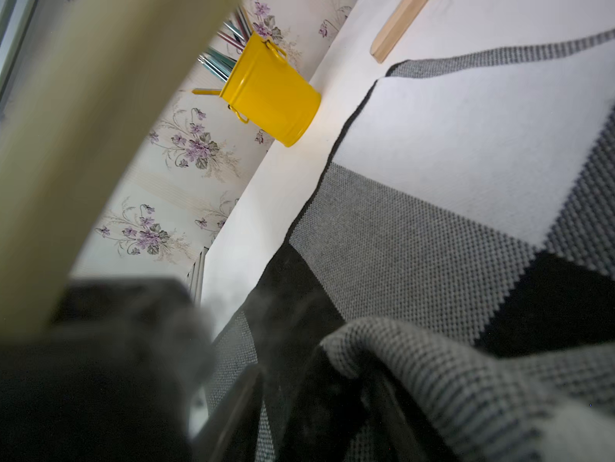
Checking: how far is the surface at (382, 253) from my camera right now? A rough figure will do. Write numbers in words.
five inches
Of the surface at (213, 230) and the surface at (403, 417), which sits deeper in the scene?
the surface at (213, 230)
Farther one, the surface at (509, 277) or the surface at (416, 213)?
the surface at (416, 213)
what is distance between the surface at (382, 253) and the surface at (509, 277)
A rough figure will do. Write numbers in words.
two inches
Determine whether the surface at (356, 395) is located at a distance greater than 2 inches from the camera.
yes
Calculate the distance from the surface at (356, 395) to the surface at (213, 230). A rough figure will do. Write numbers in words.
twenty-two inches
